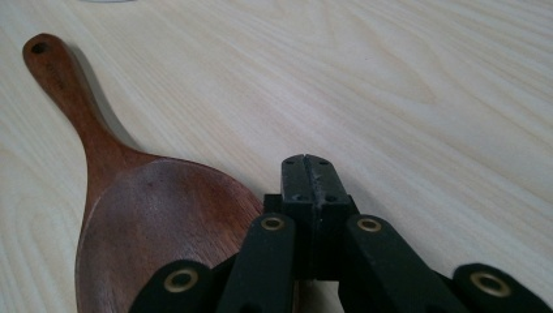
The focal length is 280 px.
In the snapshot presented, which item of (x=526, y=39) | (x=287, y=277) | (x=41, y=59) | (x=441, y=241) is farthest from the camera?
(x=41, y=59)

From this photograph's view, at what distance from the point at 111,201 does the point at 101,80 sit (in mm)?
95

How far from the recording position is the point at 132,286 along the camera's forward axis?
0.085 m

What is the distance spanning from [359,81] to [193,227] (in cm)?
10.0

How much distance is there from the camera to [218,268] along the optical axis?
0.211 ft

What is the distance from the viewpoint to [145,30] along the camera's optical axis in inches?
6.74

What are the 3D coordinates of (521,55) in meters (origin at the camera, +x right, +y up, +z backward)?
(0.112, 0.047, -0.129)

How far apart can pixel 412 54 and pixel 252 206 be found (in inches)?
4.32

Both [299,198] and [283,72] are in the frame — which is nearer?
[299,198]

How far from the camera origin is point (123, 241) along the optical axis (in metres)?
0.092

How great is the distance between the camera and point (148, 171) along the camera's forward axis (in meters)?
0.102

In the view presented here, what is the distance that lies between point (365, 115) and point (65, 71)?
15.8 cm

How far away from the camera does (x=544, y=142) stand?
0.367 ft

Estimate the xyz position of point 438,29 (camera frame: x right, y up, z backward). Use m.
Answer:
(0.082, 0.064, -0.141)

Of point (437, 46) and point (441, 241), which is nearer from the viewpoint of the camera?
point (441, 241)

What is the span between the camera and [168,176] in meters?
0.100

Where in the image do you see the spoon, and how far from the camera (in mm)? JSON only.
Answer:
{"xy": [150, 221], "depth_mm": 94}

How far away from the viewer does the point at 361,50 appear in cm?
14.3
